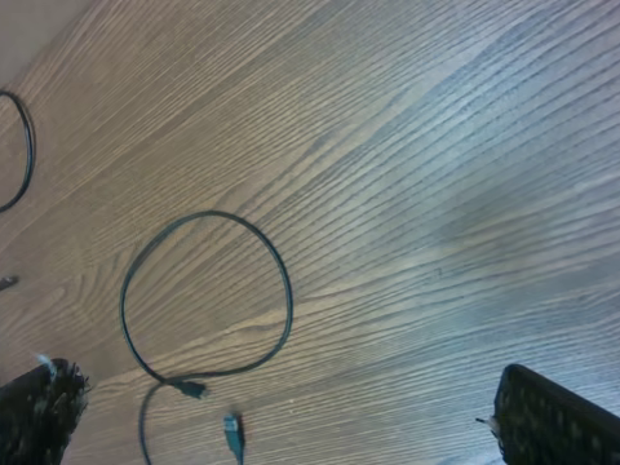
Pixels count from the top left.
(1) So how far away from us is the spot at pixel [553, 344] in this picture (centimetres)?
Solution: 30.9 cm
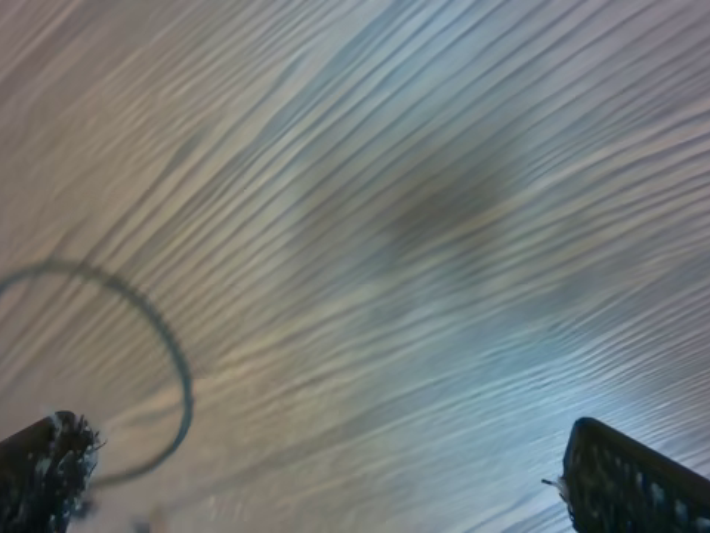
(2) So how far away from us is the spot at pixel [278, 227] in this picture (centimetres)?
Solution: 27.4 cm
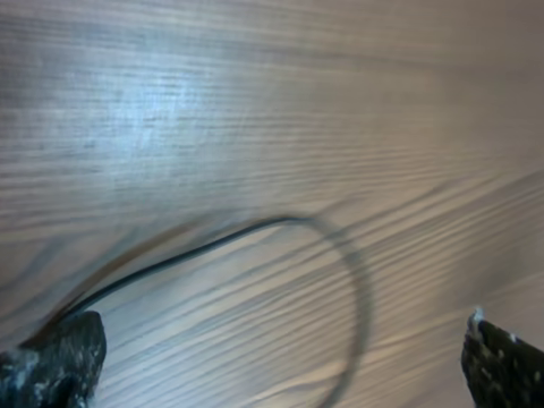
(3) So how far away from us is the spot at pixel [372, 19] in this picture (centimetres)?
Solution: 22.7 cm
